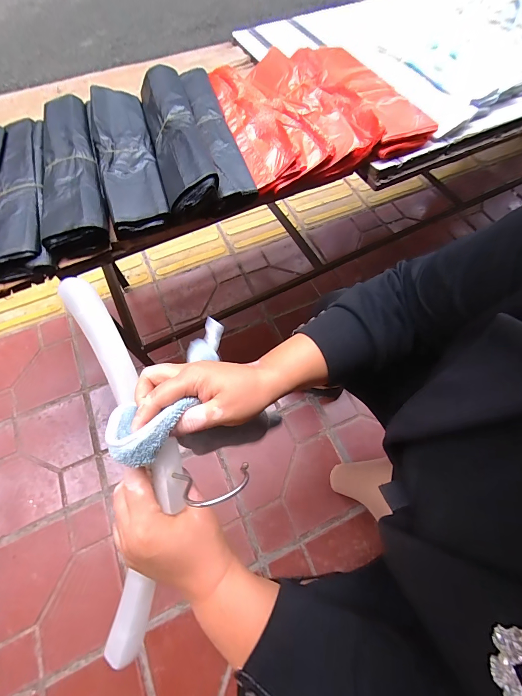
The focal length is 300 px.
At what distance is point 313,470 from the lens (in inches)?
31.94

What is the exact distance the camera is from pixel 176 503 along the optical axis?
0.269m

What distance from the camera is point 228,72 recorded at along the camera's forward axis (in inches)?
21.70

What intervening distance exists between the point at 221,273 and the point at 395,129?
71.4cm

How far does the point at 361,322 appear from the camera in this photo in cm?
34.6

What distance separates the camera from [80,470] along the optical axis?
0.813 meters

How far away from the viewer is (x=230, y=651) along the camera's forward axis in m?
0.247

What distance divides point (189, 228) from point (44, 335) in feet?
2.677

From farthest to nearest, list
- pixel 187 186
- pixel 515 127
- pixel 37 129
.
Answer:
pixel 515 127
pixel 37 129
pixel 187 186

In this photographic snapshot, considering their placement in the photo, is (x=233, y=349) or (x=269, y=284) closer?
(x=233, y=349)

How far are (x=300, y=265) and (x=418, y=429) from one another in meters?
0.952

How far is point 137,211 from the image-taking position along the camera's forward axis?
1.397ft

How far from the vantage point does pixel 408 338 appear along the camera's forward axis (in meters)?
0.351

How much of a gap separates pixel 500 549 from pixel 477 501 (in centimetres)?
3.0

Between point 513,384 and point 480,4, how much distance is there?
3.575 ft

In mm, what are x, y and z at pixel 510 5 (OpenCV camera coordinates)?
(626, -860, 748)

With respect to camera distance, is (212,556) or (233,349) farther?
(233,349)

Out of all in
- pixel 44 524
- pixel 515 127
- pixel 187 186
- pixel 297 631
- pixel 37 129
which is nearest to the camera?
pixel 297 631

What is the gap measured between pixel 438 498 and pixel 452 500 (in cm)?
1.4

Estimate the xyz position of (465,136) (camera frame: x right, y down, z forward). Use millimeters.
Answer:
(390, -403, 566)

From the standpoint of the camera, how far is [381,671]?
0.238m

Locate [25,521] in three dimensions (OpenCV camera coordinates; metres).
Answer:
(-0.603, 0.445, 0.762)

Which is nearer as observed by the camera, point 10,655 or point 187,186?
point 187,186
